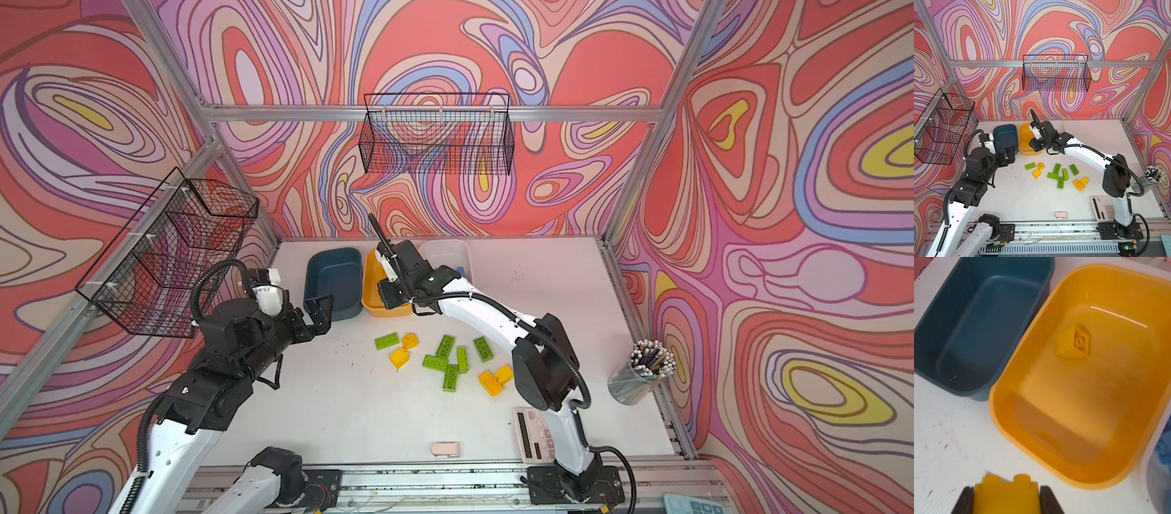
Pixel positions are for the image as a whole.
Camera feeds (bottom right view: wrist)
Find the real distance, not the image one, between the surface at [1025, 499] and the teal tub located at [946, 313].
Answer: roughly 0.318 m
The surface at [1025, 499]: less than 0.1 m from camera?
Answer: yes
How much distance separates the camera from the yellow tub located at [1170, 313]?
Answer: roughly 0.277 m
depth from camera for the teal tub located at [946, 313]
Answer: roughly 0.309 m
Measure the straight-line distance from the yellow tub located at [1170, 313] to the surface at [939, 464].
Answer: roughly 0.362 m
Find the distance between the surface at [1015, 421] and the camera.
Answer: roughly 0.276 m
What depth would a depth sensor at the camera report for the surface at [1051, 464]?
Answer: roughly 0.208 m
Which is the more distant of the surface at [925, 340] and the surface at [1152, 424]?
Answer: the surface at [925, 340]
